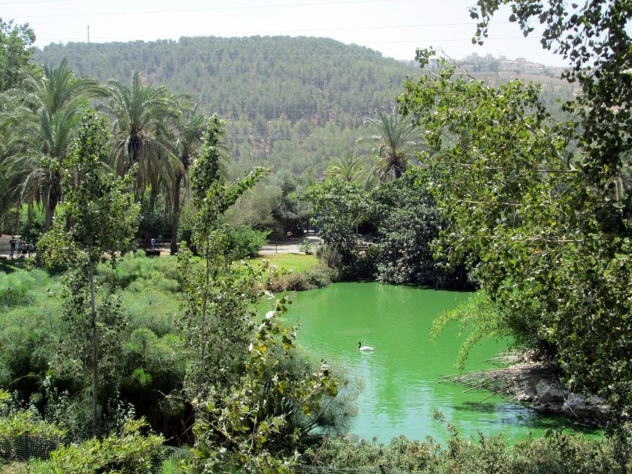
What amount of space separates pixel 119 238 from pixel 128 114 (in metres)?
20.9

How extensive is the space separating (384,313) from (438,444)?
16054mm

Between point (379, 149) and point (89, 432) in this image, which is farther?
point (379, 149)

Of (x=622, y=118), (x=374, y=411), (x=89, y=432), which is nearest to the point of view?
(x=622, y=118)

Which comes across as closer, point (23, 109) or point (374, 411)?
point (374, 411)

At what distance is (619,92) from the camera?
5.68 m

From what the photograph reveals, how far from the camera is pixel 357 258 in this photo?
35.2m

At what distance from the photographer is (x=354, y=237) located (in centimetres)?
3472

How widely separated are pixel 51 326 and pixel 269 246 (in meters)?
33.9

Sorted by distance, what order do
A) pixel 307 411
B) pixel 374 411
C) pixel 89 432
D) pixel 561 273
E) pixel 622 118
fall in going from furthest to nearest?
pixel 374 411 → pixel 89 432 → pixel 561 273 → pixel 622 118 → pixel 307 411

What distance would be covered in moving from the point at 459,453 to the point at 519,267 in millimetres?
3868

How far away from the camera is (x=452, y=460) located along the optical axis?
29.6 ft

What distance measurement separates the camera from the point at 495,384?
52.5 ft

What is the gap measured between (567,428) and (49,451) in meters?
10.1

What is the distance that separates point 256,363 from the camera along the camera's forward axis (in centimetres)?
472

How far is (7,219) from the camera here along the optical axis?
128 ft

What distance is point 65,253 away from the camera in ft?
31.5

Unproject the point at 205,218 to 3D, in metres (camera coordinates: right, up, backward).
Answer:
(-1.49, 0.25, -8.68)

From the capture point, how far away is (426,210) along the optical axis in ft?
106

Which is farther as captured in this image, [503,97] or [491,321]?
[491,321]

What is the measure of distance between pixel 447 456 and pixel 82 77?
2650cm

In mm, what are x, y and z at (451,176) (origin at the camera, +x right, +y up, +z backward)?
(1670, 752, -7926)

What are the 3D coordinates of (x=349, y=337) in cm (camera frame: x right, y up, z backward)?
(116, -349, -2219)
